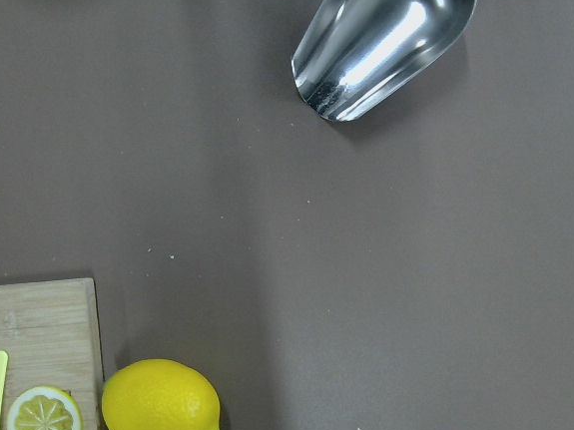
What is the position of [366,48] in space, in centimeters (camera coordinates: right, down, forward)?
(6.0, -12.5, 34.3)

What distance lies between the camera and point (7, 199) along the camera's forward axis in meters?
0.389

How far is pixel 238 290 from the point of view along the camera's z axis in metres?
0.373

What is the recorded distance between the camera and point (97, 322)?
377 millimetres

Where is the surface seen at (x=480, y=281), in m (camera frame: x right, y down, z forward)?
(0.151, 0.052, 0.358)

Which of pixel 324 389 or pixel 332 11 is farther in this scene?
pixel 324 389

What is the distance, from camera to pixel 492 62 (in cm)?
35.8

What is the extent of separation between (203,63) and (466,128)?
0.217 m

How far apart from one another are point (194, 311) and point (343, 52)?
0.771ft

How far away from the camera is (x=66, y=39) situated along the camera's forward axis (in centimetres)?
38.6

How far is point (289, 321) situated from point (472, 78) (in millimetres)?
240

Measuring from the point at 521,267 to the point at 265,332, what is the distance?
0.207 m

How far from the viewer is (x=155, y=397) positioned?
32.0 centimetres

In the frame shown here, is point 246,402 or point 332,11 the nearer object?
point 332,11

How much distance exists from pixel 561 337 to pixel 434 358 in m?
0.098

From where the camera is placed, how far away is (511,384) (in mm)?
355

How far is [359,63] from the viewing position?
346 millimetres

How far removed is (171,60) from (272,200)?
0.142 meters

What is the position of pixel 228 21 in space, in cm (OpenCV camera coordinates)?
(-4.8, -15.8, 37.5)

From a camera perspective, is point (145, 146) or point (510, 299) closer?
point (510, 299)

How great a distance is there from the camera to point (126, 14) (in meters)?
0.382
